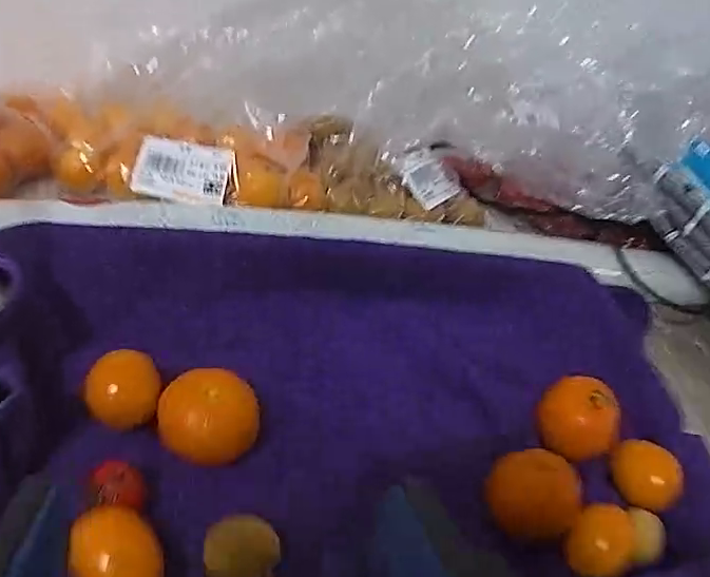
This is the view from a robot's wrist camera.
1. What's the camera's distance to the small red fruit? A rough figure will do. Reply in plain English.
The camera is 21 cm from the small red fruit.
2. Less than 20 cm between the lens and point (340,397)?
No.
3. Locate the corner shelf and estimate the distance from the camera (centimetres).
I'd need a view that shows the corner shelf, and this one doesn't.
